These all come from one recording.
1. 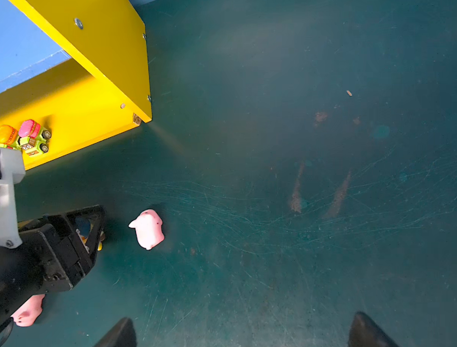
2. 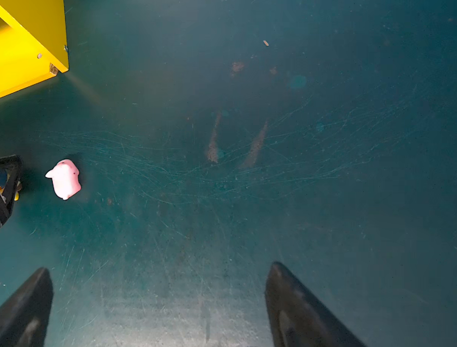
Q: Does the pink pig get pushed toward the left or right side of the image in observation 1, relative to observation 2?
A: right
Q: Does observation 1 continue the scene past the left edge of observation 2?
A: yes
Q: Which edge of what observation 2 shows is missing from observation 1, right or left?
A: right
